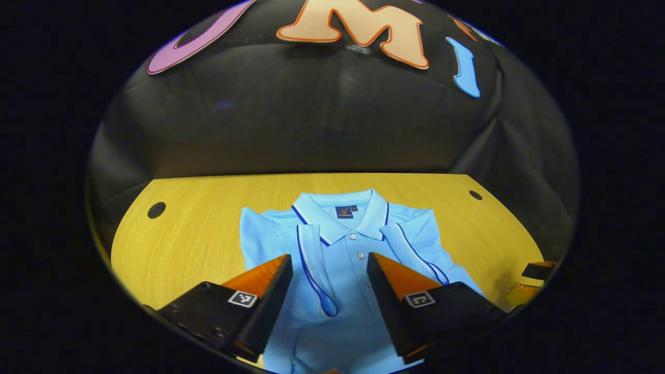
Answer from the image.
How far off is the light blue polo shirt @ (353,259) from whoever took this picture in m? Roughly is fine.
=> 0.19
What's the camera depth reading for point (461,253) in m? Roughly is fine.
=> 0.20
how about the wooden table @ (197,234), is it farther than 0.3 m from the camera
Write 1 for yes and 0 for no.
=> 0
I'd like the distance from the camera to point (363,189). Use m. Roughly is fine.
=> 0.33
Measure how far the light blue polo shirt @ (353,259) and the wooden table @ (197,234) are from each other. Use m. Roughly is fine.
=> 0.23
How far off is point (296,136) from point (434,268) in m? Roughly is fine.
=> 0.33
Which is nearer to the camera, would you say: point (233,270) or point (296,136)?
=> point (233,270)
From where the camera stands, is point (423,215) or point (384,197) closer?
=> point (423,215)
